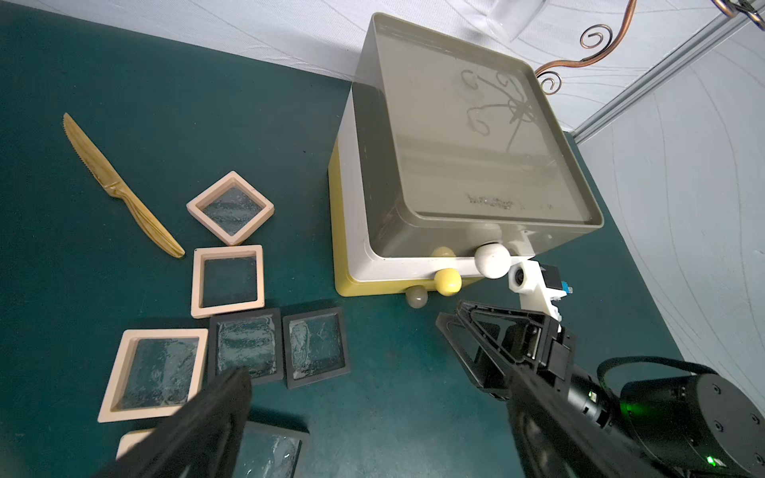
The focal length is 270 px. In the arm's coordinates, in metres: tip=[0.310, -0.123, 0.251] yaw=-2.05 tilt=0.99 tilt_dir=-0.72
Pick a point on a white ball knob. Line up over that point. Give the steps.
White ball knob: at (492, 254)
Going straight down, the gripper lands at: (308, 382)
Error right in the picture ≈ 0.123 m
Error up in the picture ≈ 0.089 m
Picture right, in the arm's axes = (cos(yaw), sin(yaw)) = (cos(-2.05), sin(-2.05)) = (-0.461, -0.887)
Picture up, in the arm's axes = (-sin(yaw), cos(yaw)) = (0.887, -0.461)
Move = error right × picture right + error up × picture up = 0.123 × (-0.461, -0.887) + 0.089 × (0.887, -0.461) = (0.022, -0.150) m
Goal = tip + move = (0.310, -0.123) + (0.022, -0.150) = (0.332, -0.273) m
Length of the move = √(0.022² + (-0.150)²) = 0.152 m
Lined up before the move (within 0.02 m)? 0.152 ≥ 0.02, so no
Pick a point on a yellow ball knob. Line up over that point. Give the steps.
Yellow ball knob: at (447, 276)
Going straight down, the gripper lands at: (308, 382)
Error right in the picture ≈ 0.123 m
Error up in the picture ≈ 0.093 m
Picture right, in the arm's axes = (cos(yaw), sin(yaw)) = (cos(-2.05), sin(-2.05)) = (-0.461, -0.887)
Picture up, in the arm's axes = (-sin(yaw), cos(yaw)) = (0.887, -0.461)
Move = error right × picture right + error up × picture up = 0.123 × (-0.461, -0.887) + 0.093 × (0.887, -0.461) = (0.026, -0.152) m
Goal = tip + move = (0.310, -0.123) + (0.026, -0.152) = (0.336, -0.275) m
Length of the move = √(0.026² + (-0.152)²) = 0.154 m
Lined up before the move (within 0.02 m)? 0.154 ≥ 0.02, so no
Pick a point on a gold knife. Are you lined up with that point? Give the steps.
Gold knife: at (89, 153)
Going straight down, the gripper lands at: (308, 382)
Error right in the picture ≈ -0.274 m
Error up in the picture ≈ 0.220 m
Picture right, in the arm's axes = (cos(yaw), sin(yaw)) = (cos(-2.05), sin(-2.05)) = (-0.461, -0.887)
Picture up, in the arm's axes = (-sin(yaw), cos(yaw)) = (0.887, -0.461)
Move = error right × picture right + error up × picture up = -0.274 × (-0.461, -0.887) + 0.220 × (0.887, -0.461) = (0.321, 0.142) m
Goal = tip + move = (0.310, -0.123) + (0.321, 0.142) = (0.631, 0.019) m
Length of the move = √(0.321² + 0.142²) = 0.351 m
Lined up (within 0.02 m)? 0.351 ≥ 0.02, so no
